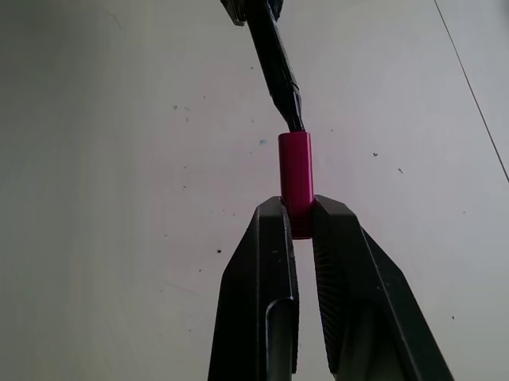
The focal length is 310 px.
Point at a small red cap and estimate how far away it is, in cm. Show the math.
Location: (295, 181)
Opposite edges: (294, 131), (299, 238)
Apparent size = √((299 − 294)² + (238 − 131)²) = 107 px
Actual size ≈ 3.4 cm
Distance from the camera = focal length × actual size ÷ apparent size = 310 × 3.4 ÷ 107 = 9.9 cm
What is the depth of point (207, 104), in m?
0.190
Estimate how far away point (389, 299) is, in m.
0.061
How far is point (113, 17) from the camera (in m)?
0.190
